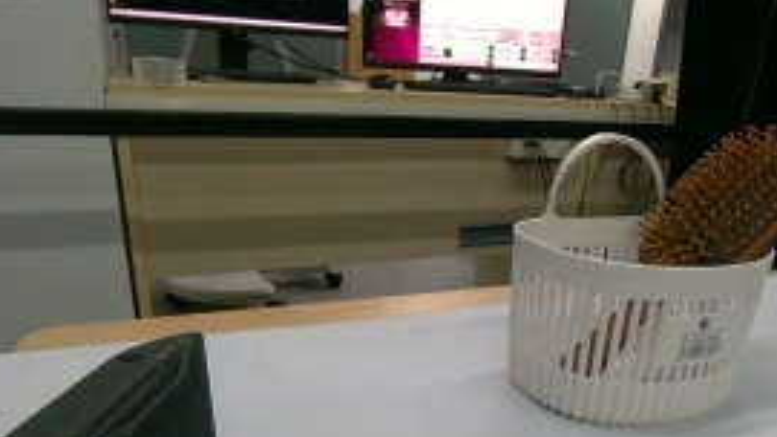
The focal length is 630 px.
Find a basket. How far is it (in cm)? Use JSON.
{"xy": [628, 329], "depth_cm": 33.9}
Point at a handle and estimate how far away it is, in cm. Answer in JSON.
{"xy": [571, 156], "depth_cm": 40.0}
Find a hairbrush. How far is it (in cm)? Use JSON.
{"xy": [755, 182], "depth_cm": 38.6}
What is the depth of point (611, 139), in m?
0.41
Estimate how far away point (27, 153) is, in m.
1.20
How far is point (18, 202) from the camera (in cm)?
121.9
